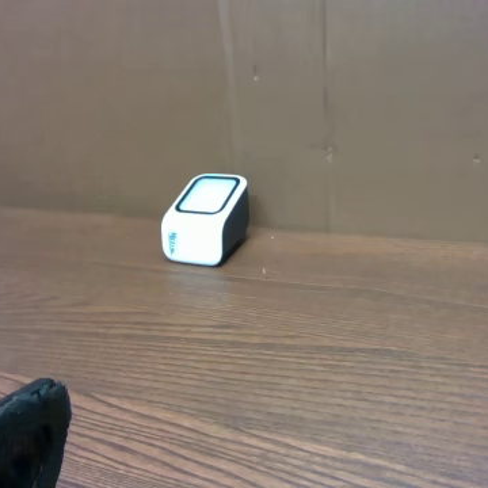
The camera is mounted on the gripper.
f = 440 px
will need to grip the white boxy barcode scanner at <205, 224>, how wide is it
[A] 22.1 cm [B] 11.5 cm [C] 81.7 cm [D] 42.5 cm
B
